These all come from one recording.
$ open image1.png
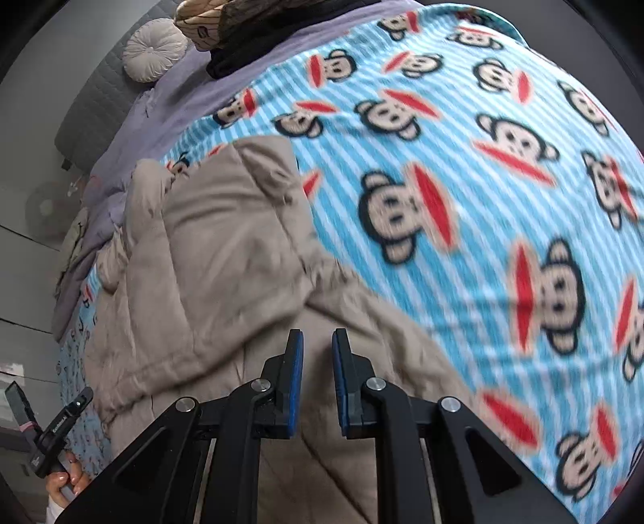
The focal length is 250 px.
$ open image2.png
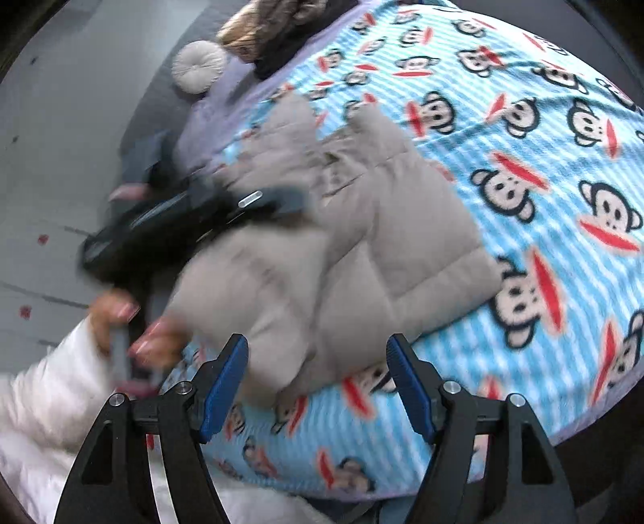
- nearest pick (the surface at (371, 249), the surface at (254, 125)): the surface at (371, 249)
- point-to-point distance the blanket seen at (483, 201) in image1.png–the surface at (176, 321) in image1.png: 23.8 centimetres
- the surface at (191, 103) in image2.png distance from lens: 116.9 centimetres
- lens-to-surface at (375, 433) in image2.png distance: 17.0 centimetres
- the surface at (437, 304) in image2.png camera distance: 16.9 centimetres
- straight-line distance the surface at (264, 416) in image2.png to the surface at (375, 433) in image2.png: 14.0 centimetres
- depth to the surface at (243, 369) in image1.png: 14.7 centimetres
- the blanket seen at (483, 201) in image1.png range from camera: 14.0 centimetres
